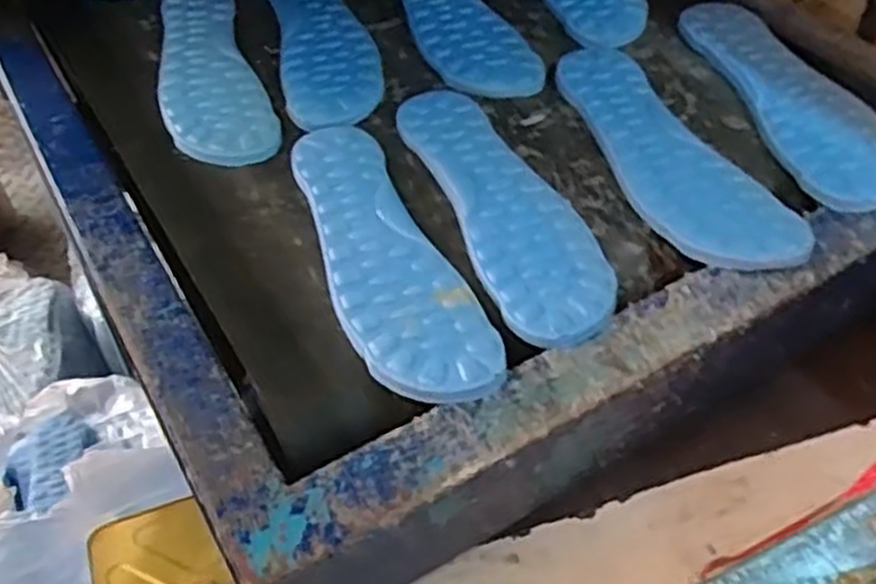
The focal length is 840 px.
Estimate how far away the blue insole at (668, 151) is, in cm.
58.4
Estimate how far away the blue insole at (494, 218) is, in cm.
55.8
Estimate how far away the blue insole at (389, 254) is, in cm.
53.2
